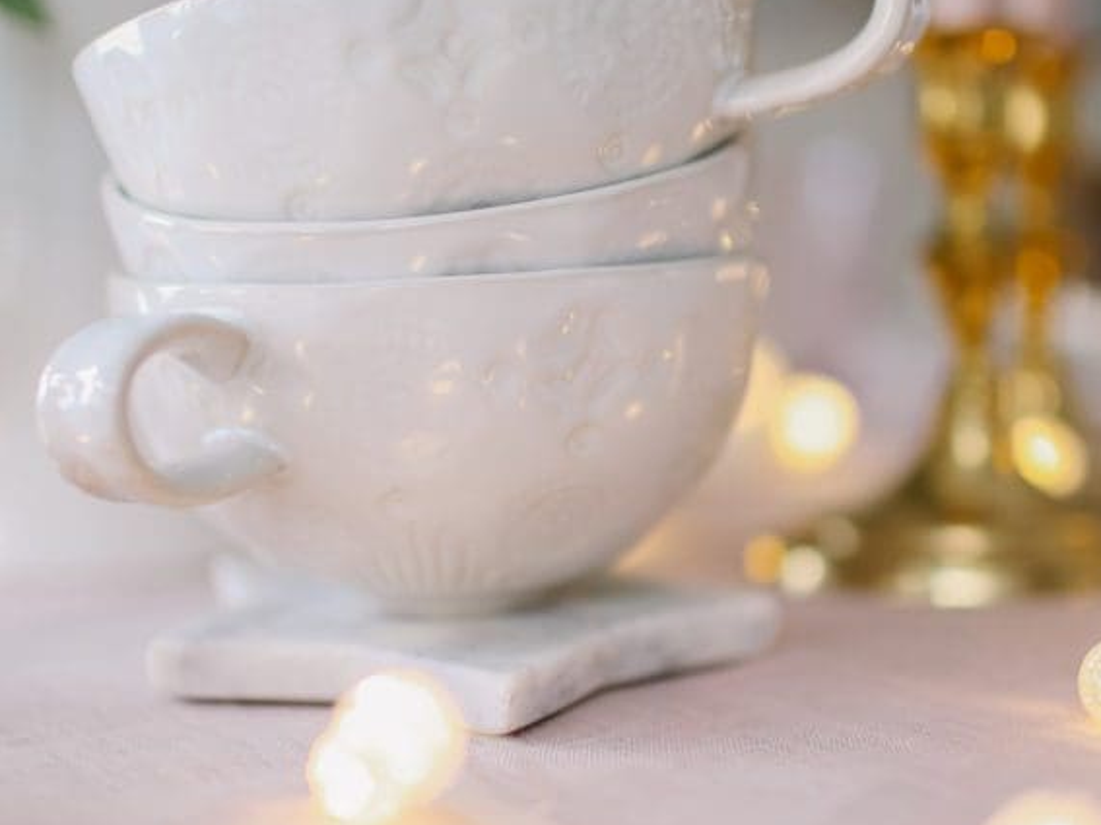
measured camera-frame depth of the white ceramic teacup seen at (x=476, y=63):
39.1 centimeters
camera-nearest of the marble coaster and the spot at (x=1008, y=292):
the marble coaster
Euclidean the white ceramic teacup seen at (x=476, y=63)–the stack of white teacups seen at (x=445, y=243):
2.6 centimeters
